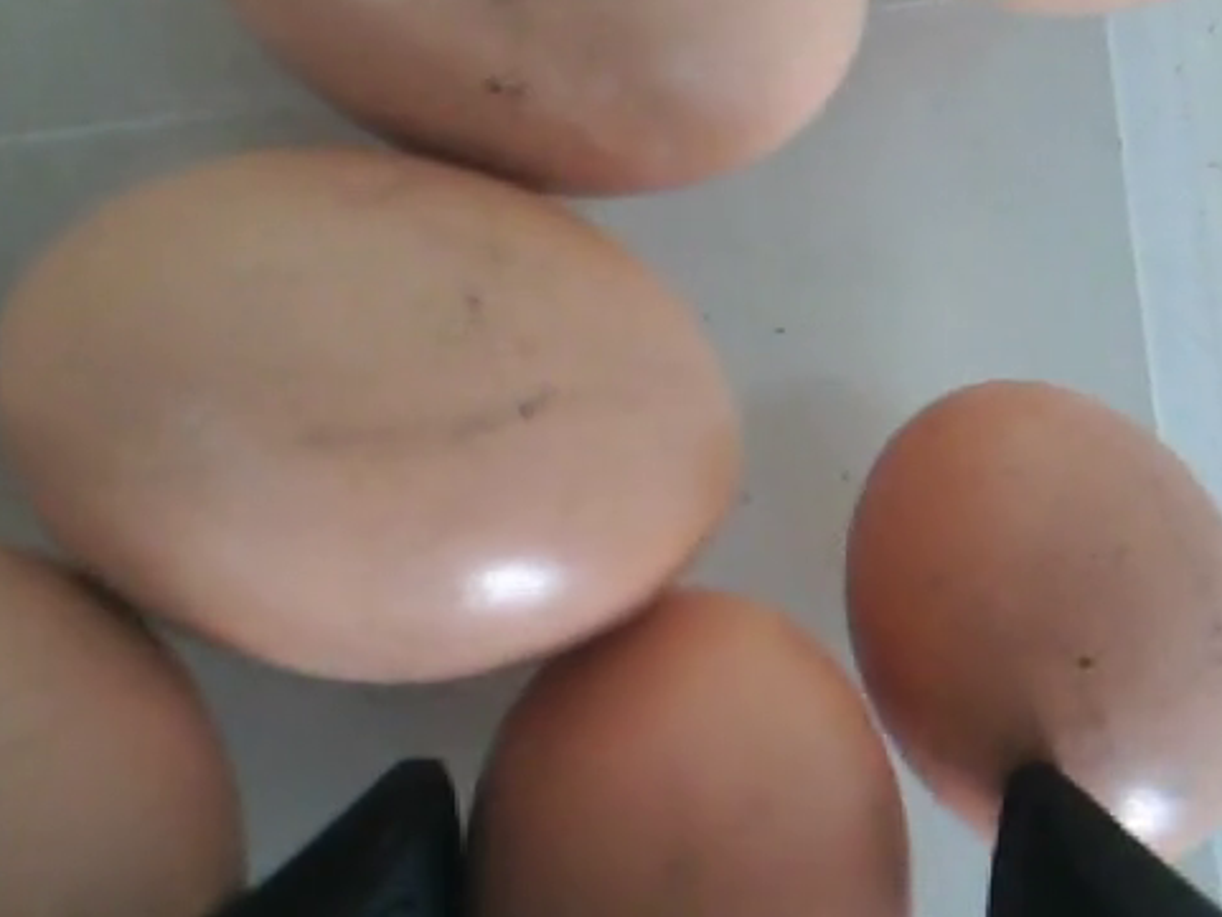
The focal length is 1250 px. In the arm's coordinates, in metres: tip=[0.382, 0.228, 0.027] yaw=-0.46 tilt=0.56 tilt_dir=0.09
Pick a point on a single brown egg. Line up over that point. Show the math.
Single brown egg: pixel (687, 880)
Spot straight below the gripper: (734, 849)
Gap right in the picture ≈ -0.012 m
Gap up in the picture ≈ 0.003 m
Picture right, in the arm's axes = (cos(yaw), sin(yaw)) = (cos(-0.46), sin(-0.46)) = (0.896, -0.444)
Picture up, in the arm's axes = (-sin(yaw), cos(yaw)) = (0.444, 0.896)
Move = gap right × picture right + gap up × picture up = -0.012 × (0.896, -0.444) + 0.003 × (0.444, 0.896) = (-0.009, 0.008) m
Goal = tip + move = (0.382, 0.228) + (-0.009, 0.008) = (0.373, 0.236) m
Length of the move = √((-0.009)² + 0.008²) = 0.012 m
Lined up before the move (within 0.02 m)? 0.012 < 0.02, so yes
